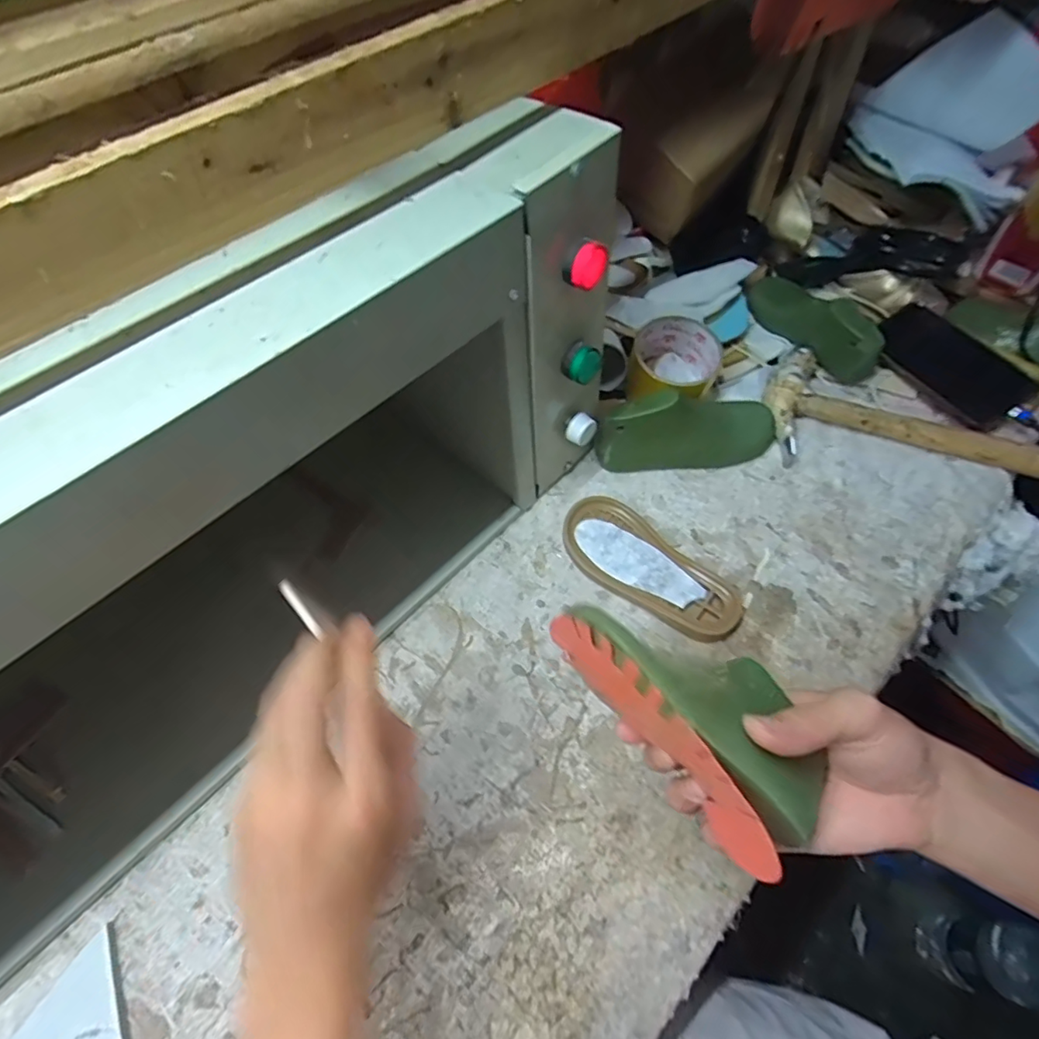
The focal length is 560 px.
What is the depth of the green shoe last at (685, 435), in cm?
51.2
